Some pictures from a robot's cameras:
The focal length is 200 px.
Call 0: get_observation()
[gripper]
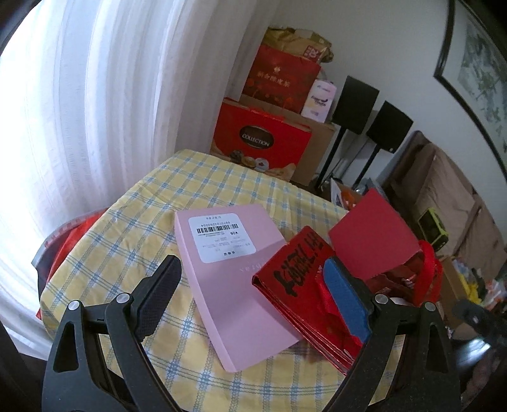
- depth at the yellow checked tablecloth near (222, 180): 0.348 meters
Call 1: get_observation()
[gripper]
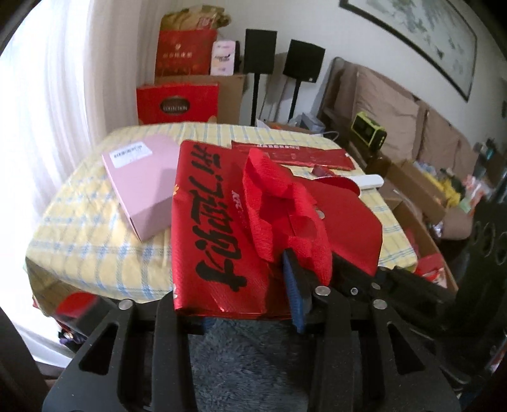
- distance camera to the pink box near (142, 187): 0.193 meters
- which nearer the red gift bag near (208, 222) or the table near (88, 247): The red gift bag
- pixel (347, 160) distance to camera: 0.372 meters
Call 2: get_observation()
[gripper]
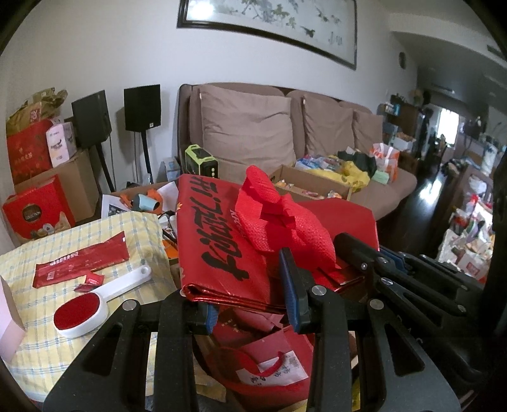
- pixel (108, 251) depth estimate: 0.279 meters
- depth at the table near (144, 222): 0.388 meters
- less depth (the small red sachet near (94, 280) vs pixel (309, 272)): Pixel (309, 272)
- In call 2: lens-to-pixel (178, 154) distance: 1.092 meters
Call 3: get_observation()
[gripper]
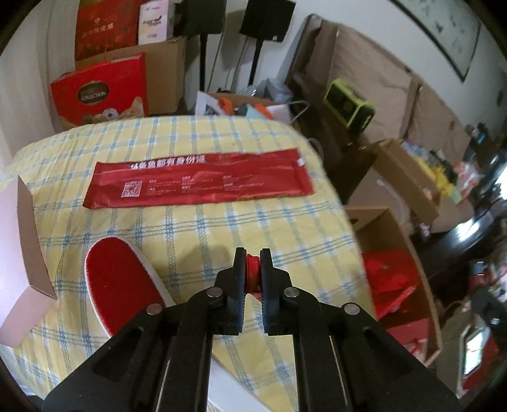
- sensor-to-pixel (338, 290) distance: 0.156 meters
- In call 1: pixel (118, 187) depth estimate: 0.186 meters
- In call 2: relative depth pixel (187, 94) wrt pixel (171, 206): 0.168 meters
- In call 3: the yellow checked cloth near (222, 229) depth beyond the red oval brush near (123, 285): 0.073 meters
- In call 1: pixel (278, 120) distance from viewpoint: 1.180 meters
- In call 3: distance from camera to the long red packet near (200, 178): 0.193 meters
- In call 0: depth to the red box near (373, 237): 0.201 meters
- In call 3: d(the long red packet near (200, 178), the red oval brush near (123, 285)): 0.126 meters
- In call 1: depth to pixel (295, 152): 0.368 meters
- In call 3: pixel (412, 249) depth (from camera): 0.318 meters
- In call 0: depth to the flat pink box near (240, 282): 0.167 meters
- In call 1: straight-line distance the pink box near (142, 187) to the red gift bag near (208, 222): 0.136 meters
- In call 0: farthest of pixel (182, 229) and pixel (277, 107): Pixel (277, 107)
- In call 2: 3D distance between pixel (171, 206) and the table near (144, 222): 0.384 meters
